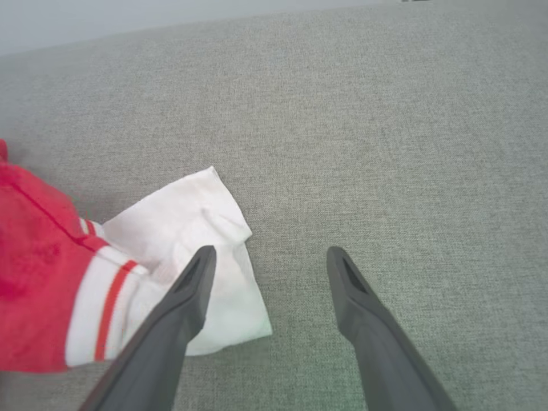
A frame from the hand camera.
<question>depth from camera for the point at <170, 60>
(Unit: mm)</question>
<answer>It's about 251 millimetres away.</answer>
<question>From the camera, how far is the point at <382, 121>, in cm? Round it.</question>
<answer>Looks like 19 centimetres.</answer>
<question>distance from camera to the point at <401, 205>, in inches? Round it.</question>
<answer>Roughly 6 inches.</answer>
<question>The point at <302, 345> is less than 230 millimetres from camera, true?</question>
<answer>yes</answer>
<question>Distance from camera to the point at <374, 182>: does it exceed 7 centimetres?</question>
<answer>yes</answer>
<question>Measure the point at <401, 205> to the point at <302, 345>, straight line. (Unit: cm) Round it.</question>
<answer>Estimated: 9 centimetres.</answer>
